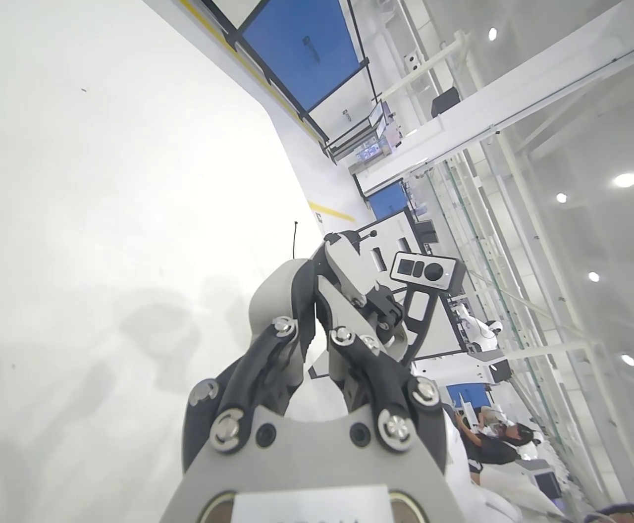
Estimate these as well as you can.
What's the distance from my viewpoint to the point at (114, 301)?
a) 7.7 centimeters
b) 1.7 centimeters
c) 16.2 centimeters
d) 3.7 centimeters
c

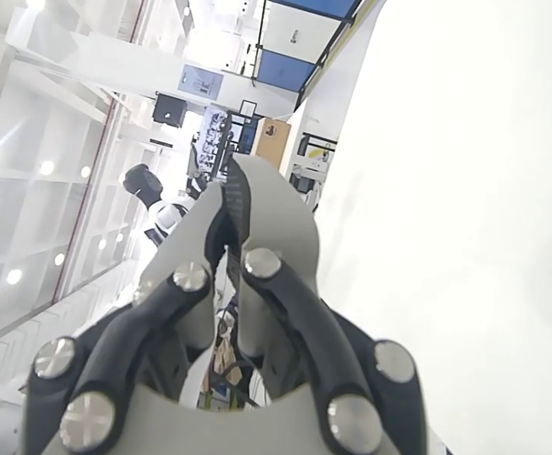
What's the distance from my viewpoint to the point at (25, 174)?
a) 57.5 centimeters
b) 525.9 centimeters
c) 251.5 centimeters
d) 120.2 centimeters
b

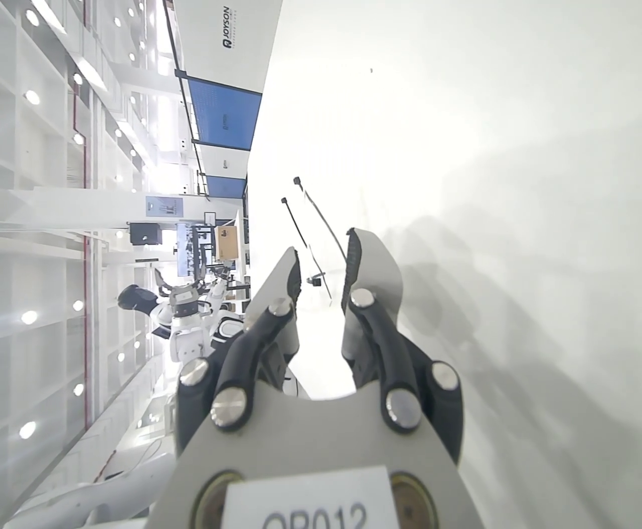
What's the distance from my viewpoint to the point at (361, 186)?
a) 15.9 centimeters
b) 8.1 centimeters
a

